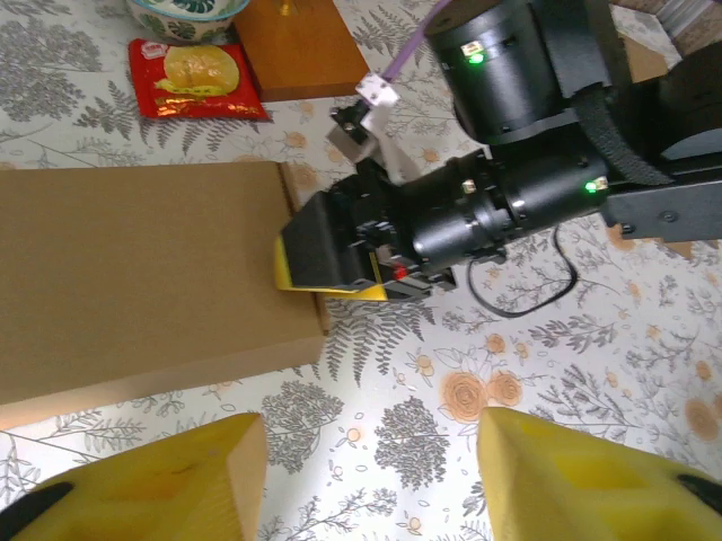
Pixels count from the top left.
If I draw an arrow from the red packet located at <194, 81> to the gripper, does it point right or left? Answer: right
If arms enter from the left and right edges of the photo and the nearer arm always does the grasp, should the left arm take the box located at <139, 292>? Answer: yes
Imagine wiping the image blank with a sideways stroke beginning at the right border. Does the red packet located at <194, 81> vanish ahead of the centre point? Answer: no
